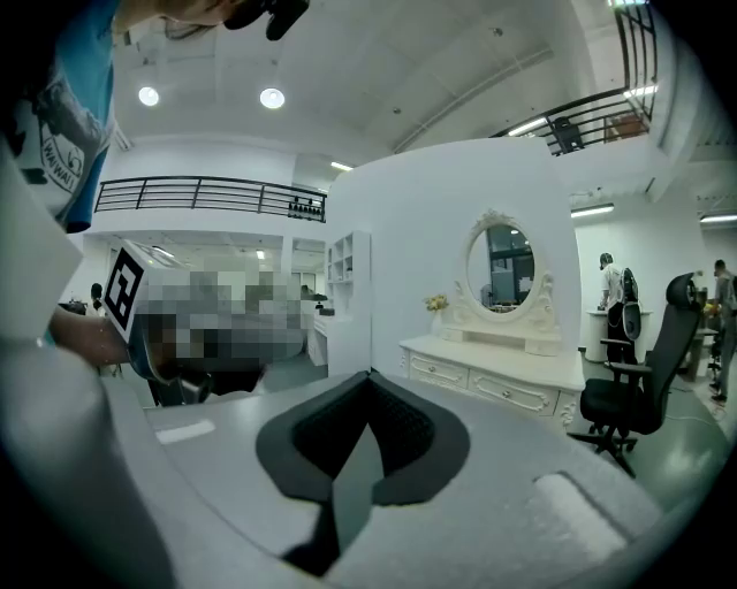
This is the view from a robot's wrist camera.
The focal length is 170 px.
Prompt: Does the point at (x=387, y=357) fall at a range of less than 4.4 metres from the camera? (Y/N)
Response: Y

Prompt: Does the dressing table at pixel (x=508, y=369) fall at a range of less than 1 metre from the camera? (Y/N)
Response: Y

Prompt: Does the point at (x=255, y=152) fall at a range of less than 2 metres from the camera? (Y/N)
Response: N

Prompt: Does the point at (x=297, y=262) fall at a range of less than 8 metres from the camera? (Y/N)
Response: Y

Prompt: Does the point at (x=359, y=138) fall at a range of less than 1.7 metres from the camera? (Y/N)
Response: N

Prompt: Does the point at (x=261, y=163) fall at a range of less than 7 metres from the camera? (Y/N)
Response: Y

